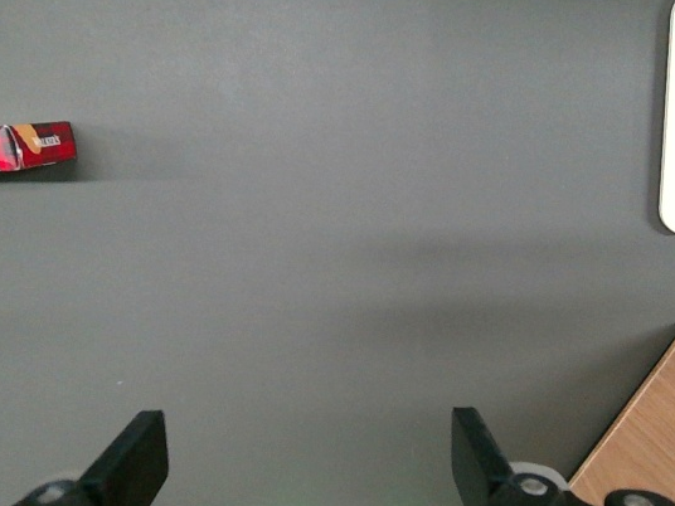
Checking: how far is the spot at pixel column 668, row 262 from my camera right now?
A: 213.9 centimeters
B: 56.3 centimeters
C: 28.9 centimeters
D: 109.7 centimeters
B: 56.3 centimeters
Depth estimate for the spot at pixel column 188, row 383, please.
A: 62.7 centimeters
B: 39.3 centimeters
A: 62.7 centimeters
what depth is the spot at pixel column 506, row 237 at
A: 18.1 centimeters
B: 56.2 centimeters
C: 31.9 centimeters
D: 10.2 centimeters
B: 56.2 centimeters
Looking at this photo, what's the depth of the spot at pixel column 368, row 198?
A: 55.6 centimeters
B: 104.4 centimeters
A: 55.6 centimeters
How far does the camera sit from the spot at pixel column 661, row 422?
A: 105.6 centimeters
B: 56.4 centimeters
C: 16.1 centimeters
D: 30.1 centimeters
B: 56.4 centimeters
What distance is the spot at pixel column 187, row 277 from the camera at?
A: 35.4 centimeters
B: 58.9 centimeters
B: 58.9 centimeters
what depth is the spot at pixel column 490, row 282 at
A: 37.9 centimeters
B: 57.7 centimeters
B: 57.7 centimeters
